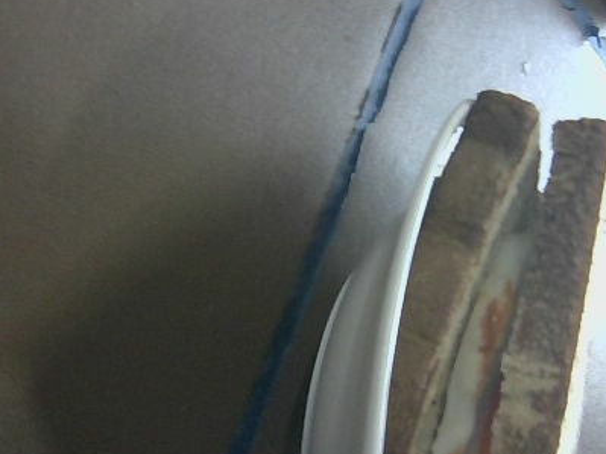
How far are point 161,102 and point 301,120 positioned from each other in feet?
0.182

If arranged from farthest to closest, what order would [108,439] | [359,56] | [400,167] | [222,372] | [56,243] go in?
[400,167] > [359,56] > [222,372] > [108,439] > [56,243]

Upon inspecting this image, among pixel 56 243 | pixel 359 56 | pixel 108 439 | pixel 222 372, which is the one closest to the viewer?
pixel 56 243

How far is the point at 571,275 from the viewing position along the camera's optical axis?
0.194 meters

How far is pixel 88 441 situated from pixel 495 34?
233 mm

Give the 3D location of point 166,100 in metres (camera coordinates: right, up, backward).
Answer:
(-0.038, 0.036, -0.198)

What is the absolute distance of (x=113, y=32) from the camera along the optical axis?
18.3 centimetres

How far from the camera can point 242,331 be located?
23.5cm

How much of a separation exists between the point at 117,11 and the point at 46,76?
26 mm

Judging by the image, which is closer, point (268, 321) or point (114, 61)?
point (114, 61)

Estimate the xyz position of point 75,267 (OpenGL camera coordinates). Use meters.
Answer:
(-0.060, -0.011, -0.188)

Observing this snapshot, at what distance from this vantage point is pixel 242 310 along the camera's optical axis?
23.3 cm

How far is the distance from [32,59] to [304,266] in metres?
0.117

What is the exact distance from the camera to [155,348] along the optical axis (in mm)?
211

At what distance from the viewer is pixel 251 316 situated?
0.775ft

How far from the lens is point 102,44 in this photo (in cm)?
18.1

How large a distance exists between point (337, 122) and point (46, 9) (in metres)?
0.111

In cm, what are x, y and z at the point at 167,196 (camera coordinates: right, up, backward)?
(-3.9, 0.9, -20.5)

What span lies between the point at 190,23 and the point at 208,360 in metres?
0.104

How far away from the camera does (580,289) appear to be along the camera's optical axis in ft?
0.632

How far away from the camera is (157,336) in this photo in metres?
0.211

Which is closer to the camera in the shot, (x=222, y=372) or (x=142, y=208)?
(x=142, y=208)

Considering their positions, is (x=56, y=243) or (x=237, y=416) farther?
(x=237, y=416)
